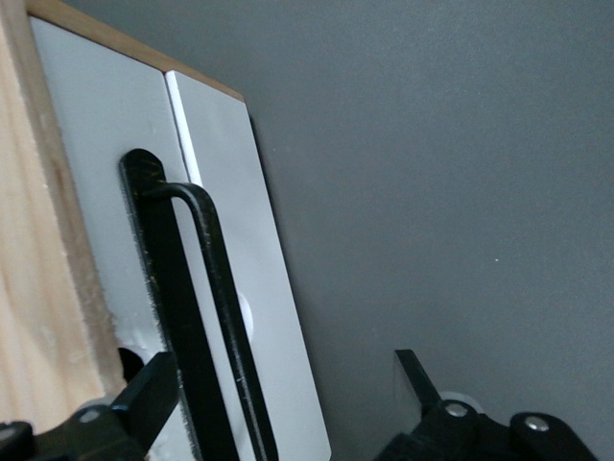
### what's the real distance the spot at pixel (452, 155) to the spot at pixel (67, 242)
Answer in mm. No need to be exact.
263 mm

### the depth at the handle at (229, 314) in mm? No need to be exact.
181 mm

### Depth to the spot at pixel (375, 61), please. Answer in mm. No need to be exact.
299 mm

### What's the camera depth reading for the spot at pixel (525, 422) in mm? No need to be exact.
99 mm

